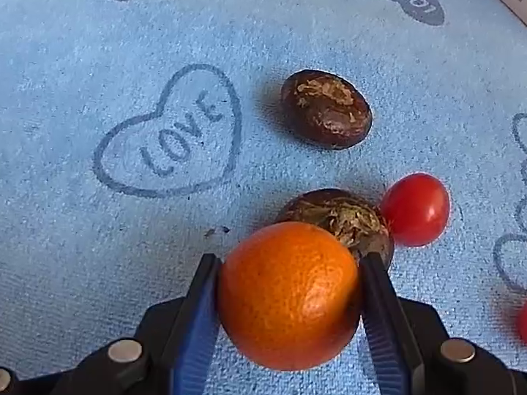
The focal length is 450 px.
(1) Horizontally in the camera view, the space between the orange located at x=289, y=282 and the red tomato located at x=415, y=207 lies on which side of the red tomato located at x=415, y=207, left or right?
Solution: left
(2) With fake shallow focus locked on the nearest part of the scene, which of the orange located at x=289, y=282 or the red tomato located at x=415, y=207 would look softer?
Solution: the red tomato
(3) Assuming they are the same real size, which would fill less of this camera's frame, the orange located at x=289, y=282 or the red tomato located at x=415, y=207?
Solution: the red tomato
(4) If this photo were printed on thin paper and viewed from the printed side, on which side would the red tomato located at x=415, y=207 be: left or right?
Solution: right
